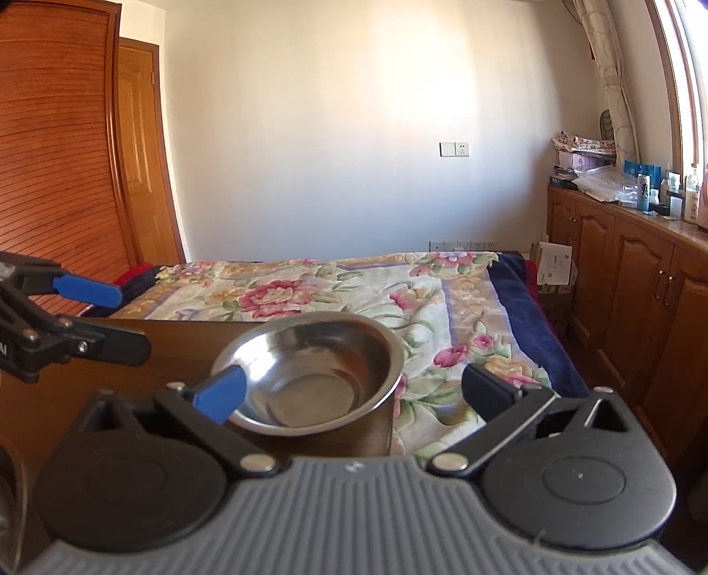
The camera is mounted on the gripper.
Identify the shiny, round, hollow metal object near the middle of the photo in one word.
Bowl
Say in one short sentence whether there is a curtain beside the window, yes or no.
Yes, a curtain hangs beside the window.
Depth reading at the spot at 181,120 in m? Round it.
I'd estimate 1.9 metres.
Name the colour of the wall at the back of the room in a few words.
Off-white
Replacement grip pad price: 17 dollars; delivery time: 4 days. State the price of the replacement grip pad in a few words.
17 dollars
